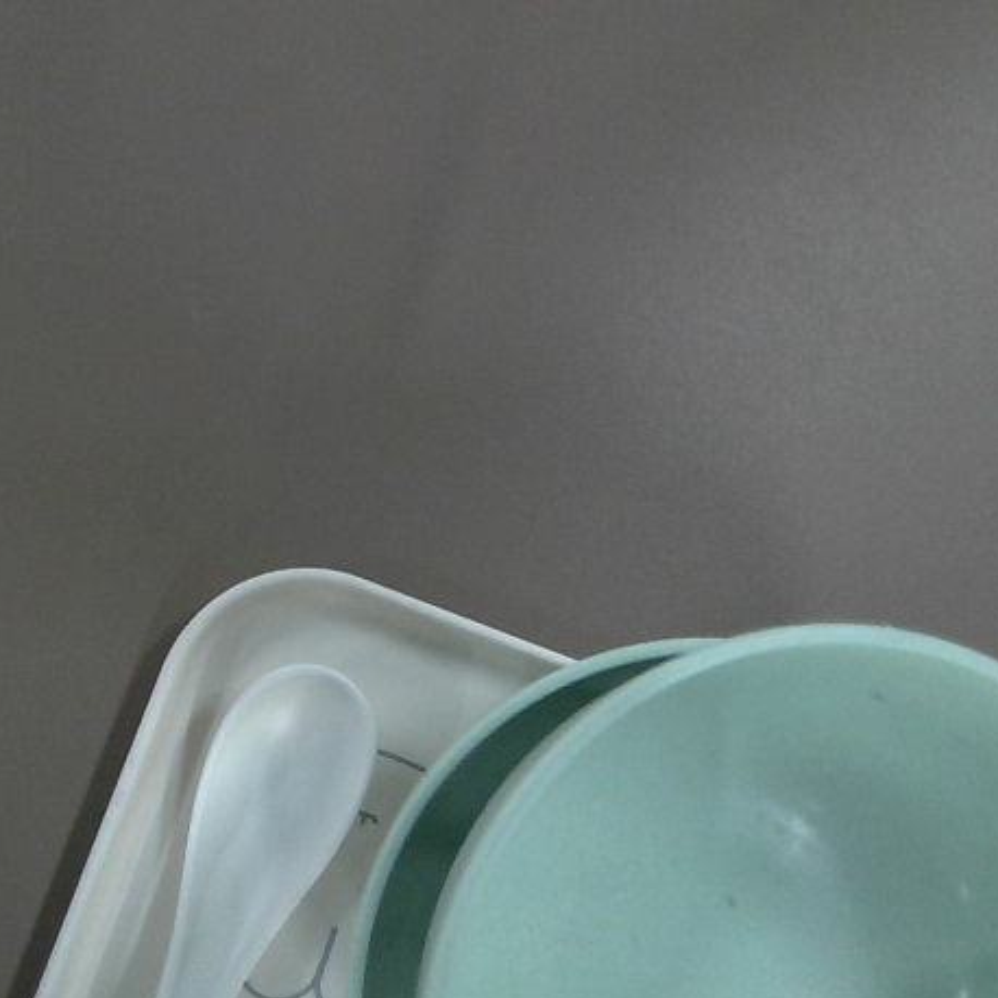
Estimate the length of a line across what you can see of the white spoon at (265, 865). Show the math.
Real size ≈ 3.0 cm
Opposite edges: (188, 842), (315, 881)
Apparent size = √((315 − 188)² + (881 − 842)²) = 133 px
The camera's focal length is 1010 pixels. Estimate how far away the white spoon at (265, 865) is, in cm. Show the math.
Depth = focal length × real size ÷ apparent size = 1010 × 3.0 ÷ 133 = 22.8 cm
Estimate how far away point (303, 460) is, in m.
0.248
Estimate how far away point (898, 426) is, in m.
0.263
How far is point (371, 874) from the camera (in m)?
0.234
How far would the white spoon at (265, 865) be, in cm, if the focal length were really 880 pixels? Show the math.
Depth = focal length × real size ÷ apparent size = 880 × 3.0 ÷ 133 = 19.8 cm
